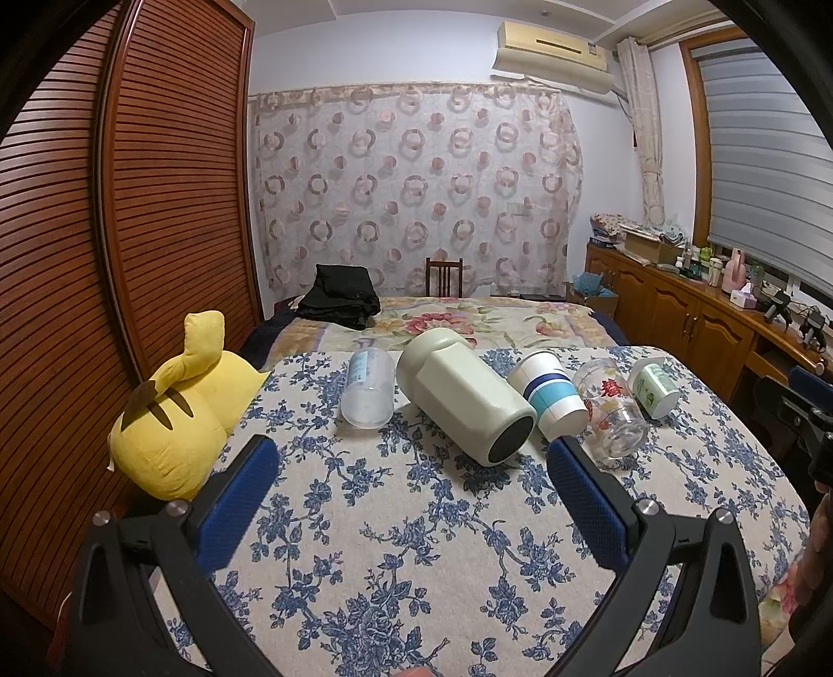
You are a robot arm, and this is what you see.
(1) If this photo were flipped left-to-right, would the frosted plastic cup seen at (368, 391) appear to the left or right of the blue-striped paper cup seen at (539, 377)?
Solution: right
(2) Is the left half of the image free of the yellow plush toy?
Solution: no
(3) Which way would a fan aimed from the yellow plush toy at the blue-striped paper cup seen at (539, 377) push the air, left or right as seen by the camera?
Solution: right
